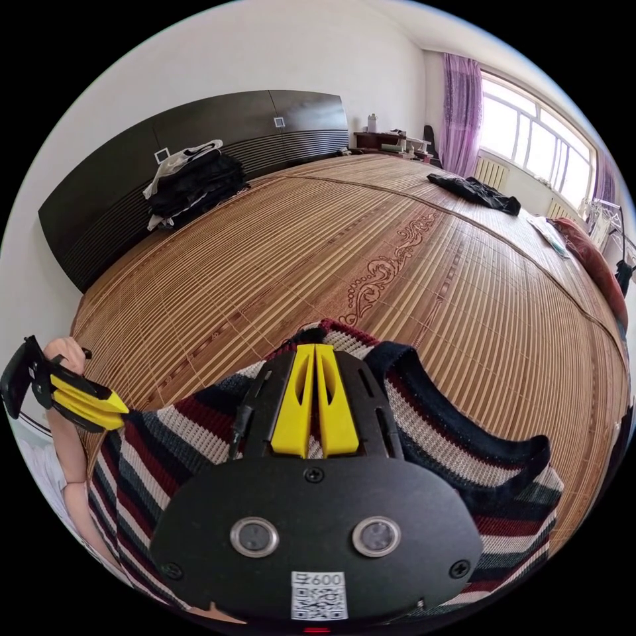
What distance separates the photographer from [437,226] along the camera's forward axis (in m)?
0.300

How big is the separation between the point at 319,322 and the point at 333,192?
1.378 feet

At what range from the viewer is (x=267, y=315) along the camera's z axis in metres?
0.214

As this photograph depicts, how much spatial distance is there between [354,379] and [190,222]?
64.8 cm

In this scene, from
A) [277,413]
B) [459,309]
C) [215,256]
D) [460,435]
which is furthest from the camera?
[215,256]

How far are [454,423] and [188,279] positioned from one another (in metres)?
0.412

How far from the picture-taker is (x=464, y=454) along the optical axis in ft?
0.363

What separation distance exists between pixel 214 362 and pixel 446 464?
247mm

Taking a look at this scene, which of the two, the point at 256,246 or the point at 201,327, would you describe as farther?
the point at 256,246

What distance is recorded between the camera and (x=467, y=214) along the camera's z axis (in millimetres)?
340

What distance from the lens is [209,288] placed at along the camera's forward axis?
252mm

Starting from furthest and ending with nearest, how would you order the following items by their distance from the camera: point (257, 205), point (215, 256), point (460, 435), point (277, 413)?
point (257, 205) > point (215, 256) > point (460, 435) > point (277, 413)

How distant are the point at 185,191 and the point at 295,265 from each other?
450 millimetres

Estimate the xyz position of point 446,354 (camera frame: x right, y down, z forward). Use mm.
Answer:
(135, 28, 168)

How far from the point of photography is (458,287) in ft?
0.697

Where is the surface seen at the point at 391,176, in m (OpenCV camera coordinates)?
(0.275, -0.559, 0.534)

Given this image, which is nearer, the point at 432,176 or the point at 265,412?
the point at 265,412

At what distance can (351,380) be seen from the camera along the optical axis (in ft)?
0.283

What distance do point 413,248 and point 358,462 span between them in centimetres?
30.7

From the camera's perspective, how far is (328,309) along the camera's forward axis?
211 mm

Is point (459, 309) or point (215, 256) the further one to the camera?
point (215, 256)

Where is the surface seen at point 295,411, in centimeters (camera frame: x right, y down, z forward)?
(-0.9, 3.4, 7.1)

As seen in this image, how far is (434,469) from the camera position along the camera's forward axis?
0.109m
